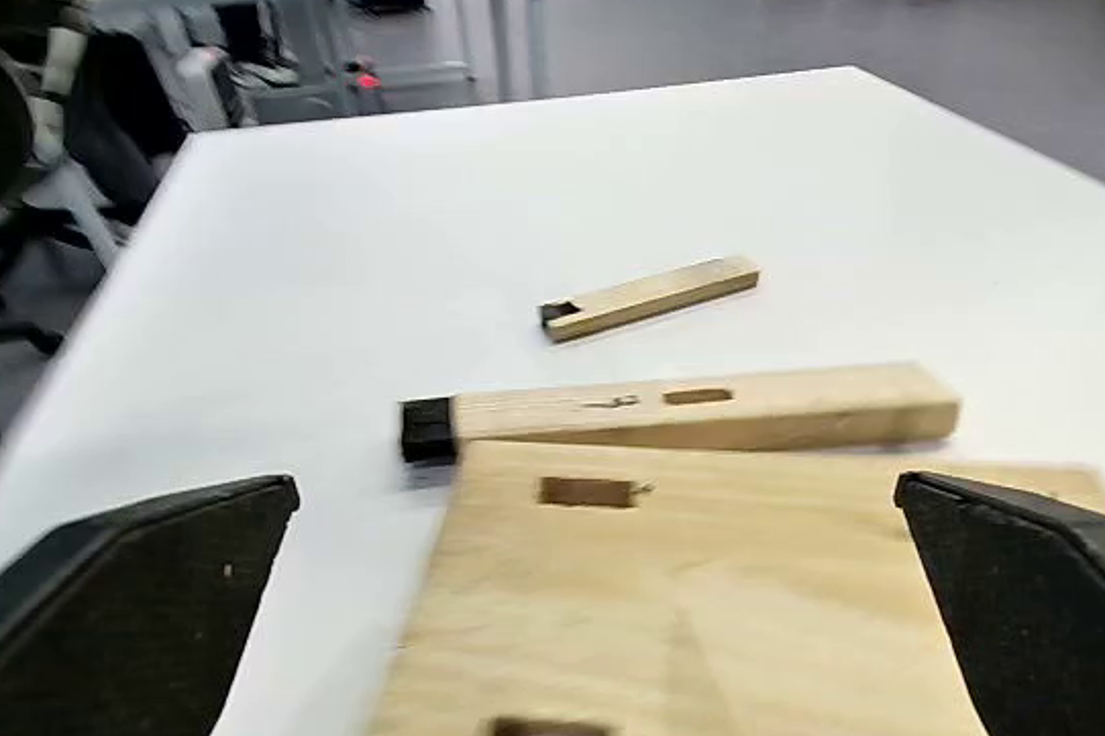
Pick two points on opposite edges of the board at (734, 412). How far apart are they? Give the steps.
Real span ≈ 23.6 cm
Endpoints: (401, 432), (959, 399)
Apparent span = √((959 - 401)² + (432 - 399)²) = 559 px
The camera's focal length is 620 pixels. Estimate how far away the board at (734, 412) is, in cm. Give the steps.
Distance from the camera = focal length × real span / apparent span = 620 × 23.6 / 559 = 26.2 cm
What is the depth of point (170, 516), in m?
0.071
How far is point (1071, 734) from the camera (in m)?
0.063
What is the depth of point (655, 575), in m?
0.194
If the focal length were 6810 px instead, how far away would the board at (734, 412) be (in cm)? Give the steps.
Distance from the camera = focal length × real span / apparent span = 6810 × 23.6 / 559 = 287.5 cm
